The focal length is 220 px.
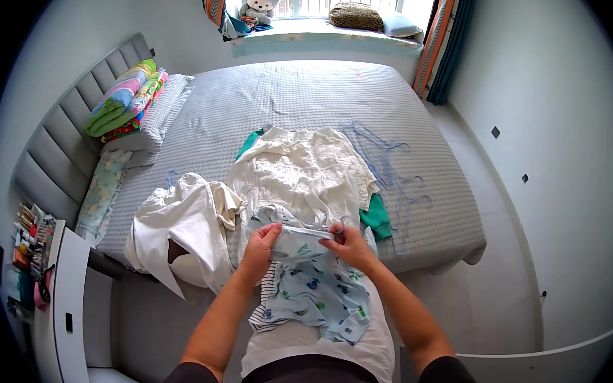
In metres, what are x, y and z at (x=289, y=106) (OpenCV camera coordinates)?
(-0.091, -0.441, 1.062)

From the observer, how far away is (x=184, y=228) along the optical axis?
659 mm

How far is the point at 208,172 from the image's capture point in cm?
84.3

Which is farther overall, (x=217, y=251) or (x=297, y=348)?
(x=217, y=251)

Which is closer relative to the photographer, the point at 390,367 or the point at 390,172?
the point at 390,367

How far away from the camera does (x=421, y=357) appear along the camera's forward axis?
0.254 m

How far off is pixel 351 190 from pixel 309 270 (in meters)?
0.311

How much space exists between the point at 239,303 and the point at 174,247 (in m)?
0.465

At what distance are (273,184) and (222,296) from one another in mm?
457

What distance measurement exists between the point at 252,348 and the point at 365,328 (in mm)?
295

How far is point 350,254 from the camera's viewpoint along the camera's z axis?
42.0 centimetres

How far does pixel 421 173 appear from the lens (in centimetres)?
81.1

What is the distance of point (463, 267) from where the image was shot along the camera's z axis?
37.83 inches

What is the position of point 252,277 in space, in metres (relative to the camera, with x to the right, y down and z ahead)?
(-0.105, 0.165, 0.384)

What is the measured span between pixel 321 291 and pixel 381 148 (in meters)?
0.641

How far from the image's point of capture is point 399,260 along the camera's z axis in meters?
0.652

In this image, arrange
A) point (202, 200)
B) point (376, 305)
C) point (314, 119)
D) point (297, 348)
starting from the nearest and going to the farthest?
point (297, 348), point (376, 305), point (202, 200), point (314, 119)

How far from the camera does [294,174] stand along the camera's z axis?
30.07 inches

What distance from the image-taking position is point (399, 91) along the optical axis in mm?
1204

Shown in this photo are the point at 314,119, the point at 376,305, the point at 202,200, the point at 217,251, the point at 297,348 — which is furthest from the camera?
the point at 314,119

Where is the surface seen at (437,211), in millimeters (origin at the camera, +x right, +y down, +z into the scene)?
(499, 73, 715)

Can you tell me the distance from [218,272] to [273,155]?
1.545ft

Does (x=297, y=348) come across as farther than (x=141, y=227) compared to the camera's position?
No
